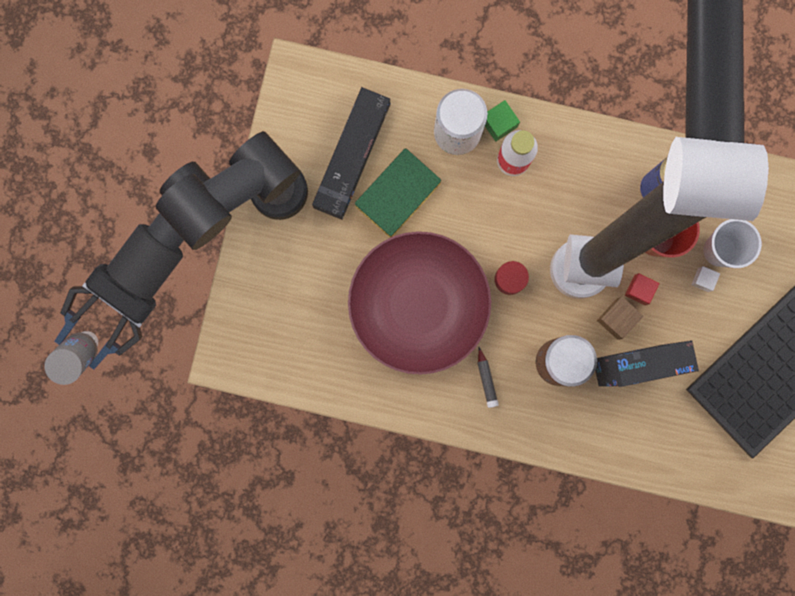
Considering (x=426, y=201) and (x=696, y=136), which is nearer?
(x=696, y=136)

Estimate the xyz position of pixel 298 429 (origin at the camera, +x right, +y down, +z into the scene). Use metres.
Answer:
(-0.213, 0.283, 2.554)

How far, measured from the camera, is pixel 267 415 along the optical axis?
2.556 m

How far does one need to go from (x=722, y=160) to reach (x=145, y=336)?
183.8 centimetres

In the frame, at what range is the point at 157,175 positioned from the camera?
259.3cm

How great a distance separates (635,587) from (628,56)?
1.154 meters

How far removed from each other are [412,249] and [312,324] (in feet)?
0.570

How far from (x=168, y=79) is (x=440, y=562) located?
1207 millimetres

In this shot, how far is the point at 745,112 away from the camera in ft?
8.547

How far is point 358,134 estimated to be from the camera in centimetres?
162.8

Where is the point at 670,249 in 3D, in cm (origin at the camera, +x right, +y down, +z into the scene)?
(37.8, -6.7, 164.2)

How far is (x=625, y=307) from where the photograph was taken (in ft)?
5.280

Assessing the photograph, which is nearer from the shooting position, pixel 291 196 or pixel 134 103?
pixel 291 196

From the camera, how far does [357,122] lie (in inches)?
64.14

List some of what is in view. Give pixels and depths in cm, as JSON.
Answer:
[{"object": "bowl", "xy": [419, 302], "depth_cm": 164.6}, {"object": "cube", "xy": [705, 279], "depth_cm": 162.8}]

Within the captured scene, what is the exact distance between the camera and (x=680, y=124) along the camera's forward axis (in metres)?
2.603

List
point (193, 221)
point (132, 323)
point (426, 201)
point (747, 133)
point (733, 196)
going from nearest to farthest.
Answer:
point (733, 196)
point (193, 221)
point (132, 323)
point (426, 201)
point (747, 133)

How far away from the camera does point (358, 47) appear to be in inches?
102.93
